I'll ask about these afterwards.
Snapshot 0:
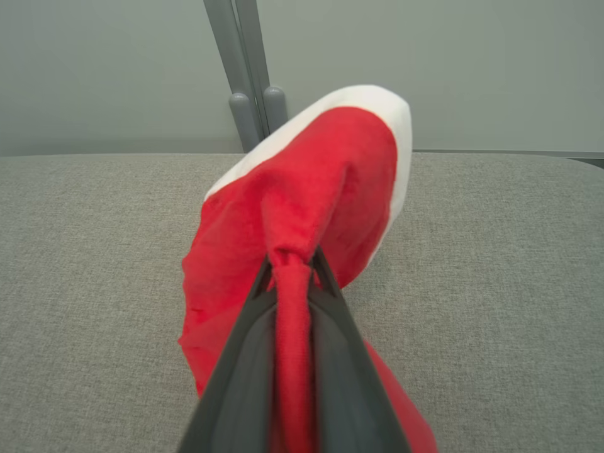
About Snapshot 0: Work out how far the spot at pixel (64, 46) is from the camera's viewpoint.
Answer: about 0.438 metres
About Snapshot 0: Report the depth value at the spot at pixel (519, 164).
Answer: about 0.310 metres
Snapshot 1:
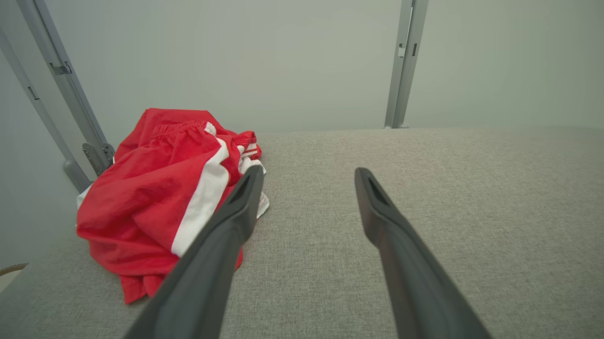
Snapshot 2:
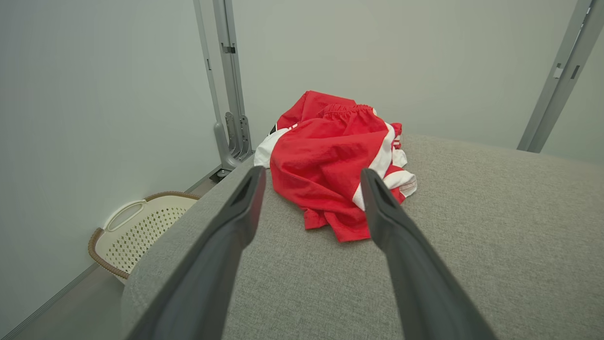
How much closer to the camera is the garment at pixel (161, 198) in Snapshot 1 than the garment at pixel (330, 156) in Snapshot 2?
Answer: 0.069 metres
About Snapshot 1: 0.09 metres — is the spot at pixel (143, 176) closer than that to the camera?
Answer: nope
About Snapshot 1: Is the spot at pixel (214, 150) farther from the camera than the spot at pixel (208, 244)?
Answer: yep
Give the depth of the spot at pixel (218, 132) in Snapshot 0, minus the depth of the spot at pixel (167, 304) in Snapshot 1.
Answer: 0.549 metres
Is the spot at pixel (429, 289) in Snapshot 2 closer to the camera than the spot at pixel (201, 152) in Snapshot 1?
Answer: yep
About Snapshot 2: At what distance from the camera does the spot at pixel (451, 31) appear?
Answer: about 0.549 metres
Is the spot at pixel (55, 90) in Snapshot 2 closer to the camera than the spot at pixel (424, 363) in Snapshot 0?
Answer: nope
